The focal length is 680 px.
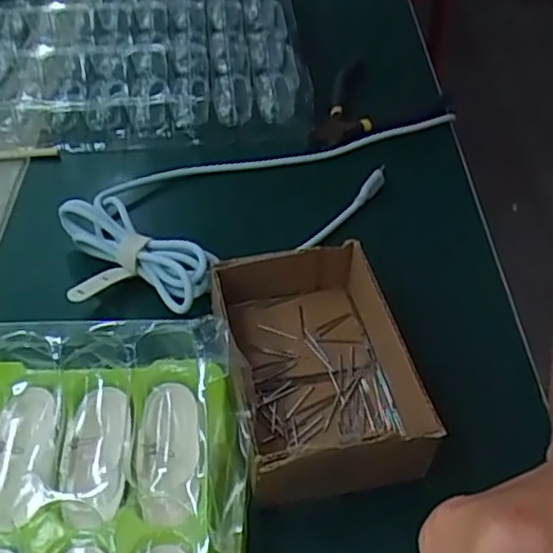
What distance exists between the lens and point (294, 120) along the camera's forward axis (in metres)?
0.486

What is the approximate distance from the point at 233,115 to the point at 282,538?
29.6 cm

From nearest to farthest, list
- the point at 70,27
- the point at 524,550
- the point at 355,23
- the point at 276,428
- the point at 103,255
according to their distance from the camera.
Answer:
the point at 524,550, the point at 276,428, the point at 103,255, the point at 70,27, the point at 355,23

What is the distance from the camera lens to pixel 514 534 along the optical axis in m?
0.163

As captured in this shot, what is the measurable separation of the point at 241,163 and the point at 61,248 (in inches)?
5.29

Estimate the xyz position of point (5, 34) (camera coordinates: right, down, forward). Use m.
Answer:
(-0.227, -0.203, 0.571)

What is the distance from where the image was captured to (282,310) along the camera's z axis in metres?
0.367

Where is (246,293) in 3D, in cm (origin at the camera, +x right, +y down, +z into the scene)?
(-1.6, 0.9, 36.4)

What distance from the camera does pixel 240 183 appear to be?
1.504ft

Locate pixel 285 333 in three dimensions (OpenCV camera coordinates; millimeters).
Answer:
(5, 30, 357)

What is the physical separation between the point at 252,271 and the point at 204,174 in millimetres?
123

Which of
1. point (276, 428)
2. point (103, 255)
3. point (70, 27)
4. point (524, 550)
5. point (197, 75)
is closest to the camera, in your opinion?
point (524, 550)

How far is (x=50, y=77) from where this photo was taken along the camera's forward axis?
514mm

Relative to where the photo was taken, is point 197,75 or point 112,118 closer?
point 112,118

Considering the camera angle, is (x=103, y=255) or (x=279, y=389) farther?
(x=103, y=255)

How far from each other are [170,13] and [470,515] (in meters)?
0.511

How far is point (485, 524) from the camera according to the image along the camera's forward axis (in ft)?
0.558

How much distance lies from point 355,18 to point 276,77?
0.359 m

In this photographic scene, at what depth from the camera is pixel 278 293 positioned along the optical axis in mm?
370

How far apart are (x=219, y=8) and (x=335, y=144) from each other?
206 mm

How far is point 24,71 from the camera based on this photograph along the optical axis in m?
0.517

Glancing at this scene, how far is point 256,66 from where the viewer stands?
53.6cm
